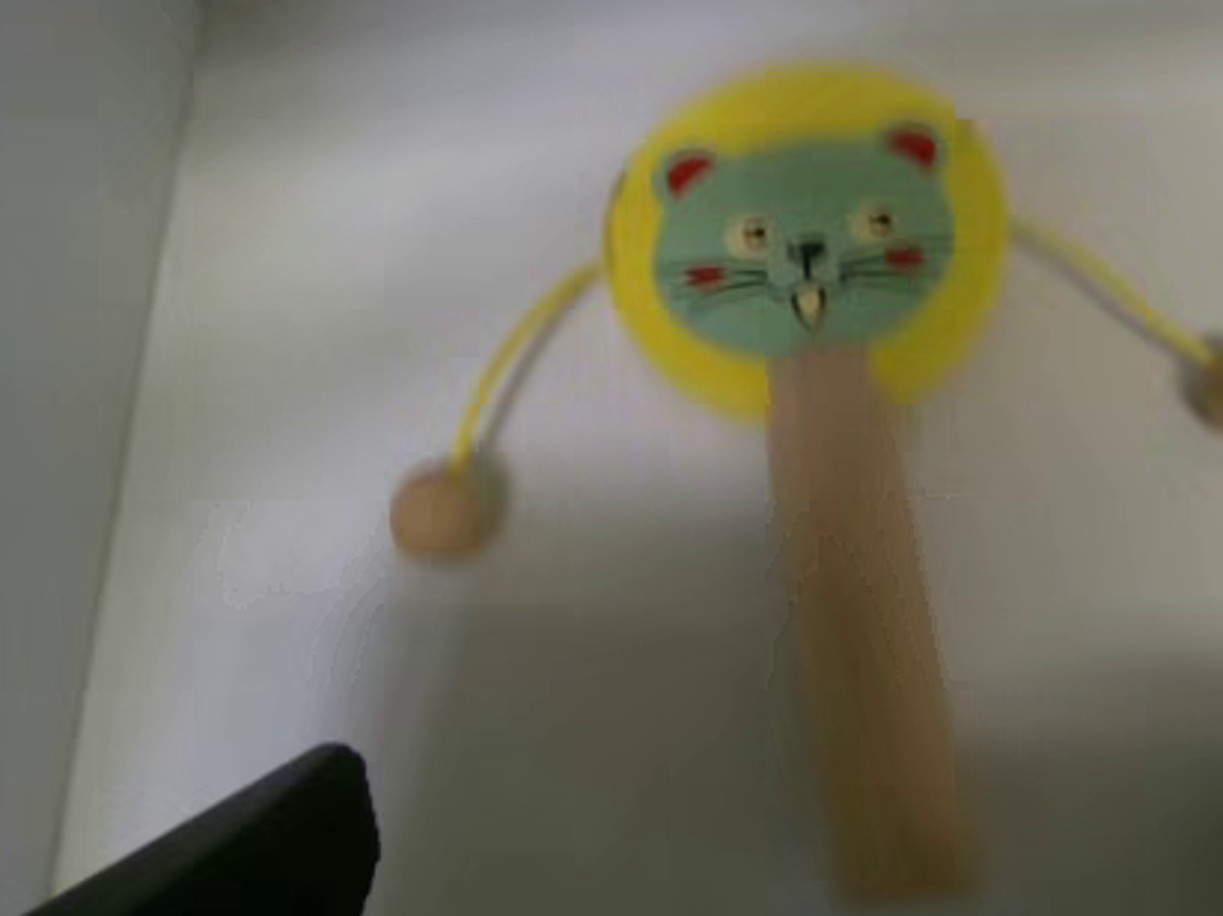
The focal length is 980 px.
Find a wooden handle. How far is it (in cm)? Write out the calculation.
Pixel: (861, 608)
Edges: (819, 353), (910, 899)
Size in the image = √((910 - 819)² + (899 - 353)²) = 554 px
True size ≈ 6.3 cm
Depth = focal length × true size / size in the image = 980 × 6.3 / 554 = 11.1 cm
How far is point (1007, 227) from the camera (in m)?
0.133
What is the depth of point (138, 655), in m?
0.126
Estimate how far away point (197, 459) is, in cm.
13.3
